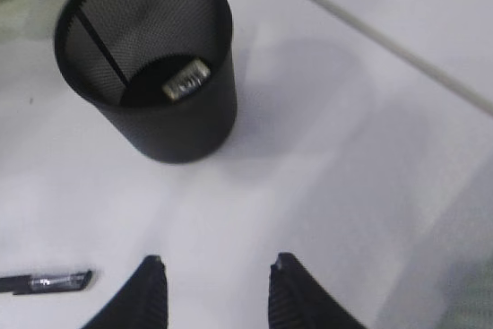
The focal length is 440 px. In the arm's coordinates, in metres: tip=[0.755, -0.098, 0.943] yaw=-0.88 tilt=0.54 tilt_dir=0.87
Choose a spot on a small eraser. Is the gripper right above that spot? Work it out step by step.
Small eraser: at (184, 82)
Spot straight below the gripper: (236, 240)
Gap right in the picture ≈ -0.034 m
Gap up in the picture ≈ 0.105 m
Picture right, in the arm's axes = (cos(yaw), sin(yaw)) = (cos(-0.88), sin(-0.88)) = (0.637, -0.771)
Picture up, in the arm's axes = (-sin(yaw), cos(yaw)) = (0.771, 0.637)
Move = gap right × picture right + gap up × picture up = -0.034 × (0.637, -0.771) + 0.105 × (0.771, 0.637) = (0.059, 0.093) m
New position = tip + move = (0.755, -0.098) + (0.059, 0.093) = (0.814, -0.005) m
Length of the move = √(0.059² + 0.093²) = 0.110 m
Lined up (within 0.02 m)? 0.110 ≥ 0.02, so no
